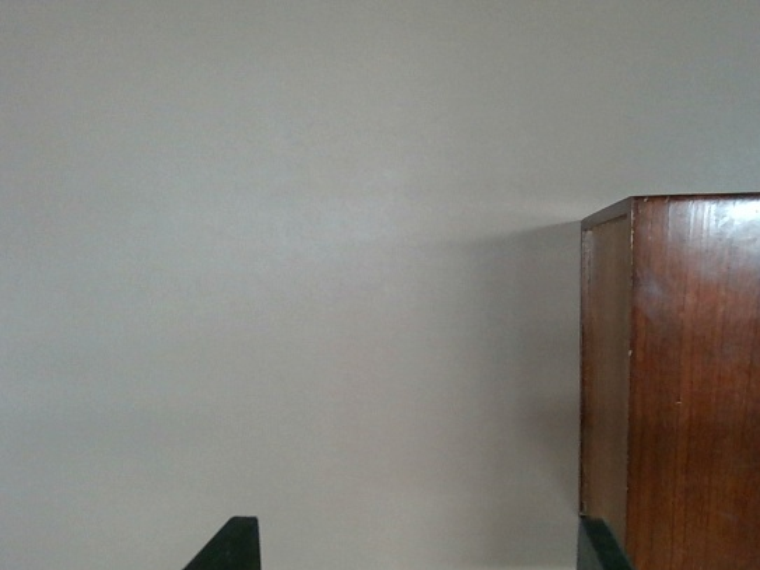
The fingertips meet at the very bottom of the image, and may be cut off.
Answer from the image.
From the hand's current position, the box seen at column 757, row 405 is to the right.
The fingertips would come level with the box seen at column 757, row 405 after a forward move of 24 centimeters.
